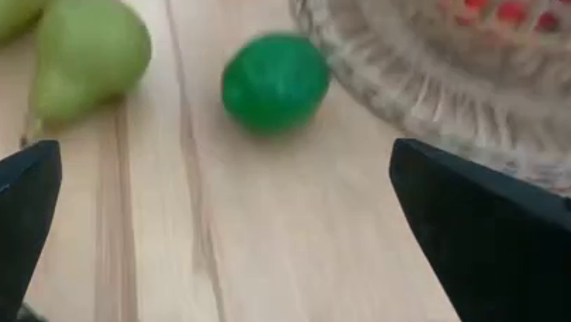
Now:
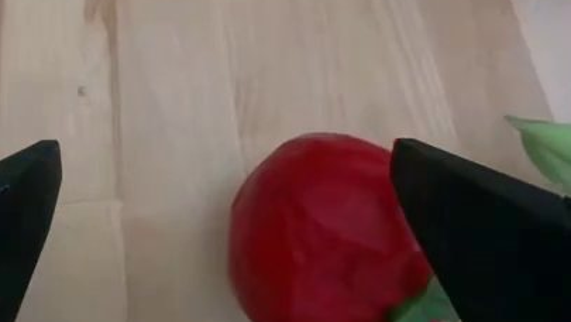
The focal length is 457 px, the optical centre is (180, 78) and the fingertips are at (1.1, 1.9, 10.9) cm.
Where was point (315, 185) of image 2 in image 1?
out of view
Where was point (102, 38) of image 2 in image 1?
[208, 286]
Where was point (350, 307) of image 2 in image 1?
out of view
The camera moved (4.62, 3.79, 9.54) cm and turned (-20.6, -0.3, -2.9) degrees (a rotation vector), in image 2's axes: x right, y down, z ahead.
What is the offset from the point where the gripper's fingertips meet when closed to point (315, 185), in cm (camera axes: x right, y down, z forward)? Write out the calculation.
In image 1: out of view, so can't triangulate
Depth ≈ 12.3 cm
Right of the camera = (x - centre x) · depth / focal length = (315 - 180) · 12.3 / 457 = 3.6 cm
Down from the camera = (y - centre y) · depth / focal length = (185 - 78) · 12.3 / 457 = 2.9 cm
From the fingertips = (right, down, depth) - fingertips = (3.6, 2.9, 12.3) - (1.1, 1.9, 10.9) = (2.5, 1.0, 1.4) cm
Between the fingers? maybe
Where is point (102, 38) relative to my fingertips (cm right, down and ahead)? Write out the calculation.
In image 1: (208, 286)
Lens distortion: small
Corrected for the turn = (208, 286) rotated by (20.6, 0.3, 2.9) degrees = (202, 110)
Shift in x = 202 - 102 = 100 px
Pixels from centre = 202 - 180 = 22 px
Depth = (focal length · move right - pixels from centre · move ahead) / shift = (457 · 4.62 - 22 · 9.54) / 100 = (2111.34 - 209.88) / 100 = 1901.46 / 100 = 19.0 cm
Right of the camera = (x - centre x) · depth / focal length = (102 - 180) · 19.0 / 457 = -3.2 cm
Down from the camera = (y - centre y) · depth / focal length = (38 - 78) · 19.0 / 457 = -1.7 cm
From the fingertips = (right, down, depth) - fingertips = (-3.2, -1.7, 19.0) - (1.1, 1.9, 10.9) = (-4.3, -3.6, 8.1) cm
Between the fingers? no
